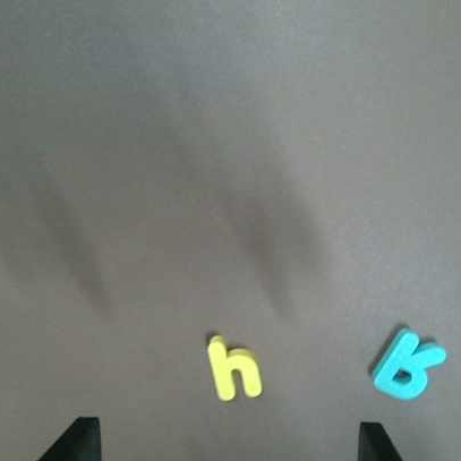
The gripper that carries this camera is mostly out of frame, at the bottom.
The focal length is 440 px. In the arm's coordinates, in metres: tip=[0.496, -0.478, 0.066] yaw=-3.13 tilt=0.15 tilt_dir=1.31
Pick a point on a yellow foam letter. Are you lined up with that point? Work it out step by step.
Yellow foam letter: pixel (225, 361)
Going straight down, the gripper lands at: (243, 367)
Gap right in the image ≈ -0.009 m
Gap up in the image ≈ 0.003 m
Image right, in the arm's axes = (cos(yaw), sin(yaw)) = (cos(-3.13), sin(-3.13)) = (-1.000, -0.012)
Image up, in the arm's axes = (-sin(yaw), cos(yaw)) = (0.012, -1.000)
Move = gap right × image right + gap up × image up = -0.009 × (-1.000, -0.012) + 0.003 × (0.012, -1.000) = (0.009, -0.003) m
Goal = tip + move = (0.496, -0.478) + (0.009, -0.003) = (0.505, -0.481) m
Length of the move = √(0.009² + (-0.003)²) = 0.009 m
Lined up (within 0.02 m)? 0.009 < 0.02, so yes
